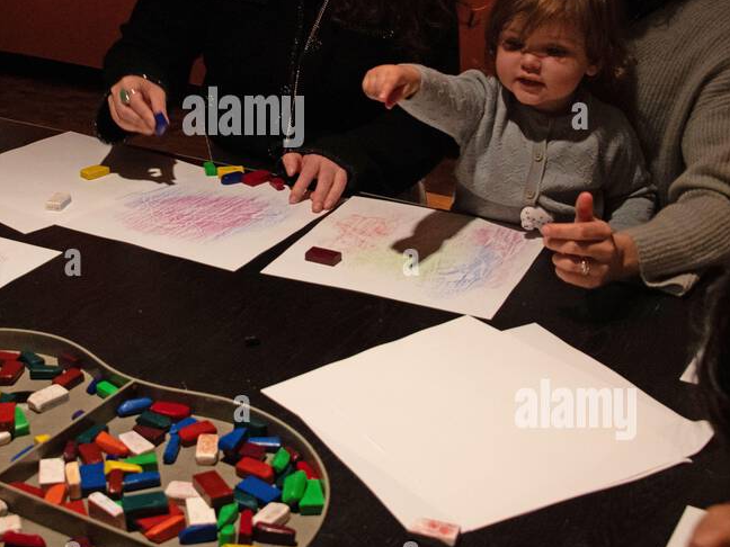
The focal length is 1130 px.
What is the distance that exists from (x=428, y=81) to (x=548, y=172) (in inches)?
9.0

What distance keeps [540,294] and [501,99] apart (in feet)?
1.29

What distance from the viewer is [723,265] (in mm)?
1623

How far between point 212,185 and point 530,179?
20.4 inches

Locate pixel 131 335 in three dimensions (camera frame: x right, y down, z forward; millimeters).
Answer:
(-283, 76, 1353)

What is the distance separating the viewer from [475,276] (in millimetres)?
1569

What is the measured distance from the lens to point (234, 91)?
2198mm

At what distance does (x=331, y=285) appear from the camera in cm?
151

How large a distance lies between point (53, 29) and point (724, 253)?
3.82m

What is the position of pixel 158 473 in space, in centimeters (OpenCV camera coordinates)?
(-21, 20, 113)

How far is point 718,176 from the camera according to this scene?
168cm

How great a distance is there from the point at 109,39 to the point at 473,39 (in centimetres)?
161

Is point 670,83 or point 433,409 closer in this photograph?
point 433,409

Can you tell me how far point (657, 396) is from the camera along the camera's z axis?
1301 millimetres

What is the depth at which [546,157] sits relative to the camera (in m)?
1.74

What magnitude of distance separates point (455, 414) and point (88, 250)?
0.61m

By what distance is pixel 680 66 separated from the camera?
1753 millimetres

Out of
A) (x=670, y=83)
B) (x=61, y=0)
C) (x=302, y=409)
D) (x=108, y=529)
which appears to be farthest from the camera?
(x=61, y=0)

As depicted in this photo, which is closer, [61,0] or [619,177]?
[619,177]

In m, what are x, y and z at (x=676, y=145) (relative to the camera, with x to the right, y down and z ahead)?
(0.48, -0.20, 1.79)

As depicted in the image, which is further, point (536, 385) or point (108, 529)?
point (536, 385)

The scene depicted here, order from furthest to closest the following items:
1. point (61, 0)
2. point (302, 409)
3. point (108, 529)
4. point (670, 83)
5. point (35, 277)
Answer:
point (61, 0) → point (670, 83) → point (35, 277) → point (302, 409) → point (108, 529)

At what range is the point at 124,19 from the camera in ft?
15.0
